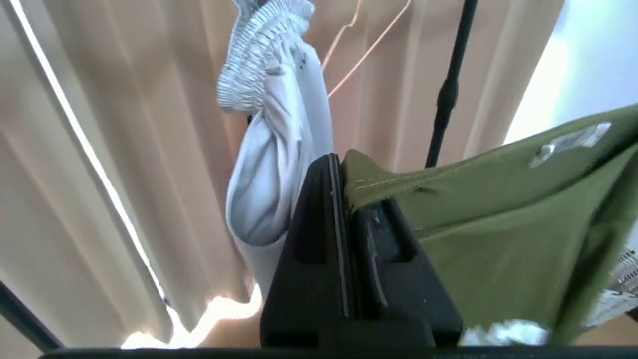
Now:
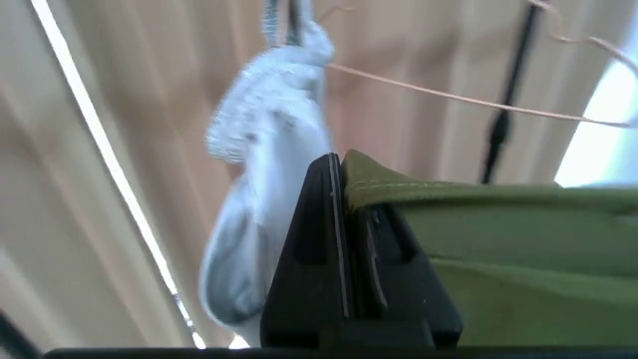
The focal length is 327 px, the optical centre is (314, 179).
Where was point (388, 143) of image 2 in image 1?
[349, 112]
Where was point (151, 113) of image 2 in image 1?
[117, 74]
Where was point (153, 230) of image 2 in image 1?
[119, 195]
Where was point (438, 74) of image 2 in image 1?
[395, 48]
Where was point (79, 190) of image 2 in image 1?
[40, 153]
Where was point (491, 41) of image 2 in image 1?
[444, 19]
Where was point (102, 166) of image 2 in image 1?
[65, 127]
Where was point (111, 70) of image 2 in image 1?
[73, 27]
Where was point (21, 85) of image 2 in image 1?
out of view
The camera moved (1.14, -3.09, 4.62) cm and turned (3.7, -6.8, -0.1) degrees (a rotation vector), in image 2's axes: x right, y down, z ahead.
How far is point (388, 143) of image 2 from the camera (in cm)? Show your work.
Same point in image 1: (349, 112)
Lens distortion: small
Without the rotation = (349, 112) rotated by (-3.7, 6.8, 0.1) degrees = (388, 133)
Parallax in y = 133 - 143 = -10 px
Pixels from centre = 133 - 179 = -46 px
Depth = (focal length × move down - pixels from centre × move ahead) / parallax = (327 × (-3.09) - (-46) × 4.62) / (-10) = (-1010.43 - (-212.52)) / (-10) = -797.91 / (-10) = 79.8 cm
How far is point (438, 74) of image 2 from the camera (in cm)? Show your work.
Same point in image 1: (395, 48)
Lens distortion: small
Without the rotation = (395, 48) rotated by (-3.7, 6.8, 0.1) degrees = (435, 68)
Parallax in y = 68 - 74 = -6 px, too small to triangulate
Depth ≈ 74.9 cm
